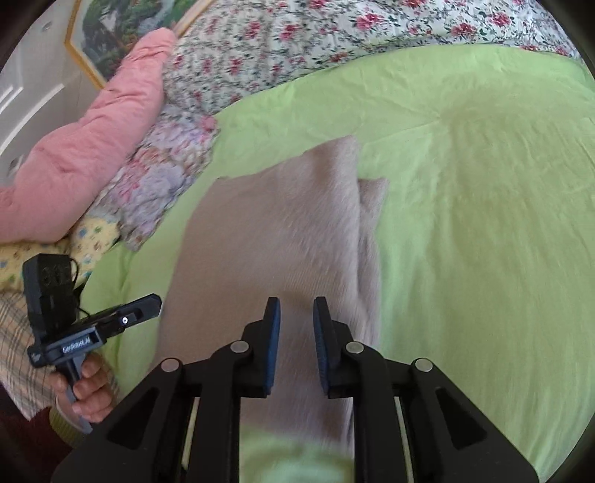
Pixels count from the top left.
Need the farther of the spot at pixel (459, 246) and the spot at pixel (281, 403) from the camera. Tell me briefly.
The spot at pixel (459, 246) is farther.
Check which of the spot at pixel (151, 304) and the spot at pixel (425, 272) is farther from the camera. Tell me briefly.
My answer is the spot at pixel (151, 304).
Work out how far the spot at pixel (260, 272) is from the camera's viewpoint. Tell me briefly.
Its depth is about 17.4 centimetres.
From the spot at pixel (151, 304), how far is the spot at pixel (459, 246)? Tell me briefly.
Looks like 29.0 centimetres.
Does the spot at pixel (286, 119) sit beyond the 20 centimetres mark from the camera?
yep
Work out how far the spot at pixel (425, 272) is from the spot at pixel (286, 119). Tell me briefly.
That's roughly 43.1 centimetres.
Quick one: depth of the spot at pixel (338, 313)? Tell me briefly.
Depth: 13.0 centimetres.
